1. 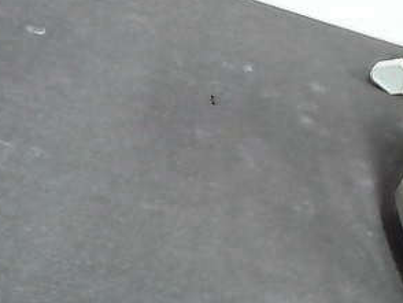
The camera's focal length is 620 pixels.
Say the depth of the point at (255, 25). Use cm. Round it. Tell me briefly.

About 66 cm.

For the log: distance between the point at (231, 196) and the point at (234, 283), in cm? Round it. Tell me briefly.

It comes to 8 cm.

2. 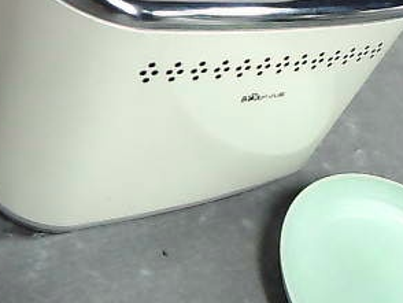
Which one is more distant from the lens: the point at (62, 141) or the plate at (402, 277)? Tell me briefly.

I'd go with the plate at (402, 277).

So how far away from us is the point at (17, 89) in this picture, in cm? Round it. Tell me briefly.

31 cm, roughly.

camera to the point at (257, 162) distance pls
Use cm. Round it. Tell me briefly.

Estimated at 42 cm.

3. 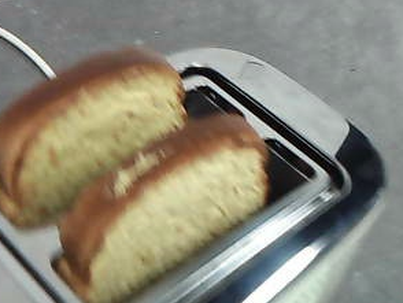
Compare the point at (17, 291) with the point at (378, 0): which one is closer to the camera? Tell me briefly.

The point at (17, 291) is closer to the camera.

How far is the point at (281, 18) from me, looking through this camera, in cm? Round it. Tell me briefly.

82 cm from the camera.

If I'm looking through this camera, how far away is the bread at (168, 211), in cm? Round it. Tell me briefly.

The depth is 26 cm.

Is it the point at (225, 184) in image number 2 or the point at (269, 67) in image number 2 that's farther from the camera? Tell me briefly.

That's the point at (225, 184) in image number 2.

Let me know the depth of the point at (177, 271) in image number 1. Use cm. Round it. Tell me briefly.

I'd estimate 31 cm.

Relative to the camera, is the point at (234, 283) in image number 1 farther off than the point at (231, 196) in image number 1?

no

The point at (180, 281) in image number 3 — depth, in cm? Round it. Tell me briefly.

Approximately 26 cm.

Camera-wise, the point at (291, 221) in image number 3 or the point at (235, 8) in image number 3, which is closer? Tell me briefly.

The point at (291, 221) in image number 3 is the nearer one.

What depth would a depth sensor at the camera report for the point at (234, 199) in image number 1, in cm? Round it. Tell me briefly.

I'd estimate 38 cm.

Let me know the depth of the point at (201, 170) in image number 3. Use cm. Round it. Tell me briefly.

Roughly 26 cm.

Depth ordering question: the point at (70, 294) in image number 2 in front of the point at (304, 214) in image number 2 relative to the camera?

yes

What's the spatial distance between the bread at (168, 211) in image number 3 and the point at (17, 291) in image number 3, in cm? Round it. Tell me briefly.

Approximately 7 cm.

